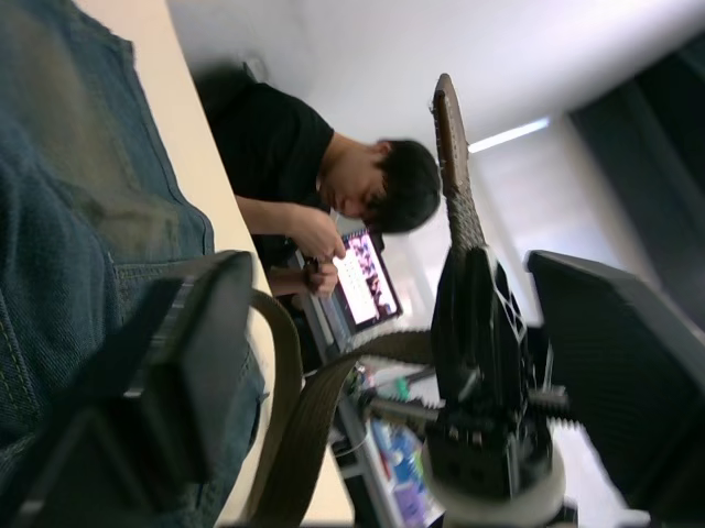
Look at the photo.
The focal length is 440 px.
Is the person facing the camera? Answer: No, they're looking down.
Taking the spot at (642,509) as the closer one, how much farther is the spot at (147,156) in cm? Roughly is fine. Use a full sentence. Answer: The spot at (147,156) is more remote from the camera than the spot at (642,509) by 23 centimeters.
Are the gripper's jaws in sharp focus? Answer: No, they're blurry.
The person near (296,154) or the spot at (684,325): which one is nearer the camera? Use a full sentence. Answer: The nearer to the camera, of the person near (296,154) and the spot at (684,325), is the spot at (684,325).
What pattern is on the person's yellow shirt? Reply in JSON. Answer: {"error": "The person's shirt is black, not yellow", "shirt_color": "black"}
